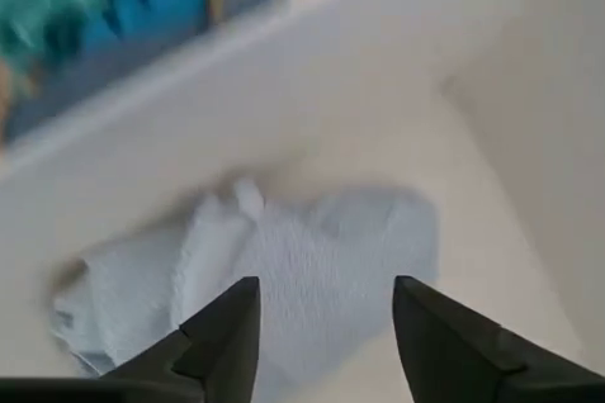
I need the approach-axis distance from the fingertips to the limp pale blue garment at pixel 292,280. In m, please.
0.141

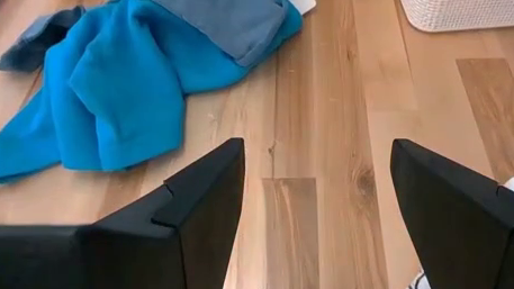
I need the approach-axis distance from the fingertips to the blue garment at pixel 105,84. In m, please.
0.162

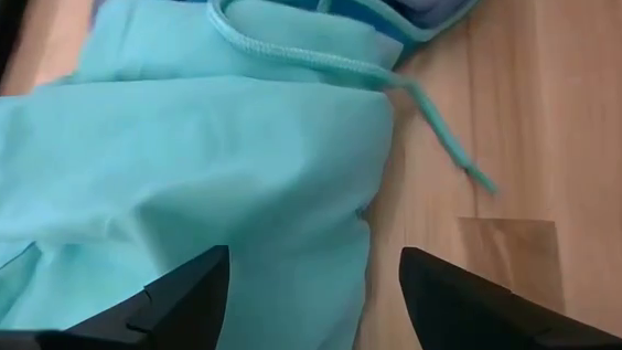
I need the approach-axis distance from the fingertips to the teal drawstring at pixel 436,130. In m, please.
0.086

